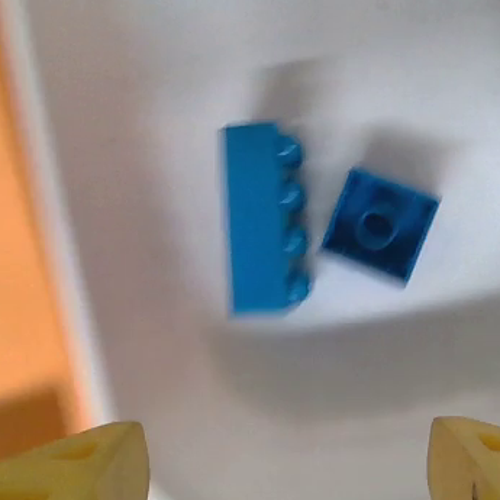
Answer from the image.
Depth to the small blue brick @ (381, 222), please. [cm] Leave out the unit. 19.2
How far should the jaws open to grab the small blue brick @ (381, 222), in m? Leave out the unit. 0.032
